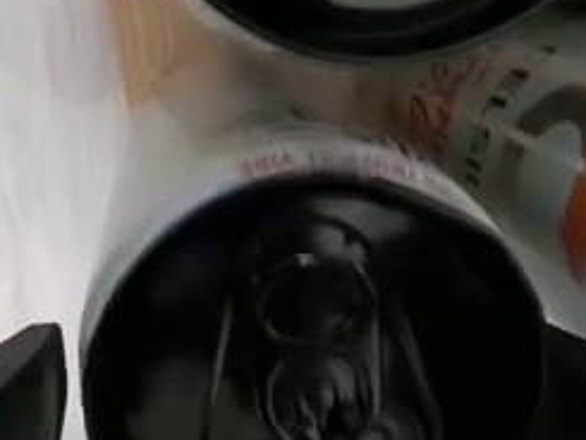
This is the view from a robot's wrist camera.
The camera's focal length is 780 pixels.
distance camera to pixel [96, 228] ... 27.7 cm
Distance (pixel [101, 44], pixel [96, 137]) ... 3.2 cm
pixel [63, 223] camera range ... 27.5 cm
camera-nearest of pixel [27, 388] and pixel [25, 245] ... pixel [27, 388]
